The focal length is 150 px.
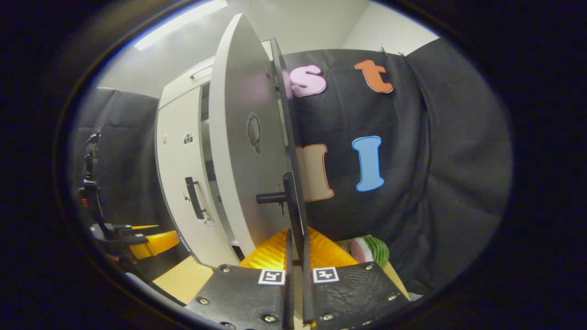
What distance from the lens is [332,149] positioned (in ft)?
1.845

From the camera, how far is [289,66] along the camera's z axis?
0.541 m

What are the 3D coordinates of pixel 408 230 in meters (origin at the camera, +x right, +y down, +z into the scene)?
(0.628, 0.388, 0.571)

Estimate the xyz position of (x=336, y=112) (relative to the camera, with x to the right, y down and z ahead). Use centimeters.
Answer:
(16.6, -25.6, 53.3)

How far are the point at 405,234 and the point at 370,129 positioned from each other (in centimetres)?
69.0

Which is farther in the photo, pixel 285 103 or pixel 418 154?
pixel 418 154

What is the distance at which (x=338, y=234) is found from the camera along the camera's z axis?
2.162 ft

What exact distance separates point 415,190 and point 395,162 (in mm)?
206

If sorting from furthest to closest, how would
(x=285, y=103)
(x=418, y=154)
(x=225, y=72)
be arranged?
(x=418, y=154) → (x=285, y=103) → (x=225, y=72)

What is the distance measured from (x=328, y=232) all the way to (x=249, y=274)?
69.7 cm

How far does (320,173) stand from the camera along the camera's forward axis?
59.2 centimetres

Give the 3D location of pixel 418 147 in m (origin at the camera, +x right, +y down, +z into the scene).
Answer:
(0.549, -0.105, 0.483)

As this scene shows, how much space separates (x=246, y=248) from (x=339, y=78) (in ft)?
2.306

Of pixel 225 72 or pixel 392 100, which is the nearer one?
pixel 225 72

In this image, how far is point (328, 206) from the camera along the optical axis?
62.1 cm

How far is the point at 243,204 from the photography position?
9.3cm

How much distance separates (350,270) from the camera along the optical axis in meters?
0.059

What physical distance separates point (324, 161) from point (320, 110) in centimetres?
23.3

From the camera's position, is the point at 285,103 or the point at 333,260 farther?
the point at 285,103

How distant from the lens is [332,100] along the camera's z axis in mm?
530

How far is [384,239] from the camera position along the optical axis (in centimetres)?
62.6

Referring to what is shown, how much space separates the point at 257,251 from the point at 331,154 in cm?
52.3

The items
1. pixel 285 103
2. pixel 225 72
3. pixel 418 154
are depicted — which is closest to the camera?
pixel 225 72
